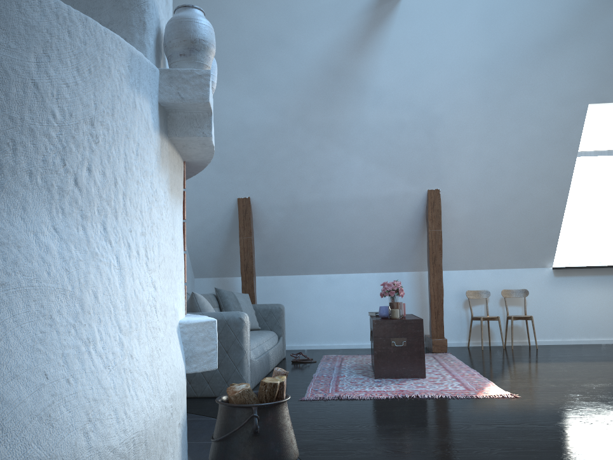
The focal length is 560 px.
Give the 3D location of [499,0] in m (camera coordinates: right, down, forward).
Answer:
(1.81, -2.14, 5.30)

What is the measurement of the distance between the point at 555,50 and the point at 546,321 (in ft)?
10.8

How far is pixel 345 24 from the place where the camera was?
18.0 ft

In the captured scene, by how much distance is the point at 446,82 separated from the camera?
18.9 ft

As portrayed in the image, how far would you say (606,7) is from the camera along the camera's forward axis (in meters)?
5.29

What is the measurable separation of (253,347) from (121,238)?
3.22 m

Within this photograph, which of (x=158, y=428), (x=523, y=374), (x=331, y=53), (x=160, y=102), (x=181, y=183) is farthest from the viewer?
(x=331, y=53)

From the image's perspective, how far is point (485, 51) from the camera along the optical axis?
557 cm

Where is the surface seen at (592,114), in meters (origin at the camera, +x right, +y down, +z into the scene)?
(3.14, -1.26, 6.20)

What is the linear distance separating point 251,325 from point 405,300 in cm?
219

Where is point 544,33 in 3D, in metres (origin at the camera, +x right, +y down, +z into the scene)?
(2.30, -1.89, 5.45)

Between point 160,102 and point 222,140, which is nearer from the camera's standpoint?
point 160,102

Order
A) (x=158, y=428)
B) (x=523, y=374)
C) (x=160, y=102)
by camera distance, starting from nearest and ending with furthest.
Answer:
1. (x=158, y=428)
2. (x=160, y=102)
3. (x=523, y=374)

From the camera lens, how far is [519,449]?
2.60 m

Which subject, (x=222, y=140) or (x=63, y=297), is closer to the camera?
(x=63, y=297)

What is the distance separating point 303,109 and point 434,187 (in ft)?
5.80

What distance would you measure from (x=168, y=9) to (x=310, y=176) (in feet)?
13.5

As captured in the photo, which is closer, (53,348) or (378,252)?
(53,348)

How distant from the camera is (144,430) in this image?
4.93 ft

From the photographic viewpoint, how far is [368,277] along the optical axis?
7227 mm

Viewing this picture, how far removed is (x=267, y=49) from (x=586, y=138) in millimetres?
4332

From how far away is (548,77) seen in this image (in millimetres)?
5688

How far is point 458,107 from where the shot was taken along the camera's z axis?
5911 millimetres
